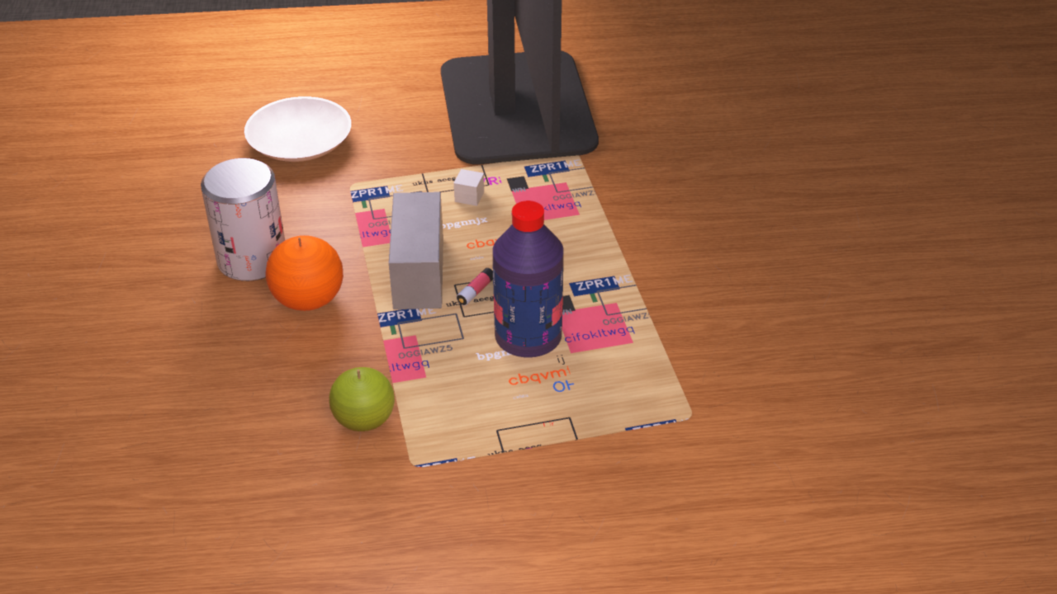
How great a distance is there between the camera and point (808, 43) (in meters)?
1.739

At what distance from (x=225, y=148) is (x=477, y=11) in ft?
1.390

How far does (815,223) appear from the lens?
146.4 cm

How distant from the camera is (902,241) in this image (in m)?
1.442

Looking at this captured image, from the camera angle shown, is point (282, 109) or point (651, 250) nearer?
point (651, 250)

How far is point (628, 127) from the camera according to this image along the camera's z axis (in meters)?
1.600

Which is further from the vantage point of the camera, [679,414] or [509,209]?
[509,209]

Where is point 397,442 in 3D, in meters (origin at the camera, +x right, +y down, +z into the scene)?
(-0.120, 0.134, 1.230)

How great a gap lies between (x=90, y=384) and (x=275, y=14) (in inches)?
27.34

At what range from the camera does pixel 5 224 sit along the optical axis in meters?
1.466

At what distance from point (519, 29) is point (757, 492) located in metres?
0.601

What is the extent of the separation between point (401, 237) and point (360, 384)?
19.7 centimetres

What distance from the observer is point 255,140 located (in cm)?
155.7

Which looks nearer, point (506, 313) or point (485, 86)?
point (506, 313)

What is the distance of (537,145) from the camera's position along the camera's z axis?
61.26 inches

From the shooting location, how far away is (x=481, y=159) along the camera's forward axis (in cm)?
153.9

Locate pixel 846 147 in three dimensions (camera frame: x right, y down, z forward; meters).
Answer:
(0.373, -0.176, 1.569)

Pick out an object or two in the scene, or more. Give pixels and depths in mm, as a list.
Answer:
- block (416,251): 1331 mm
- monitor (509,108): 1597 mm
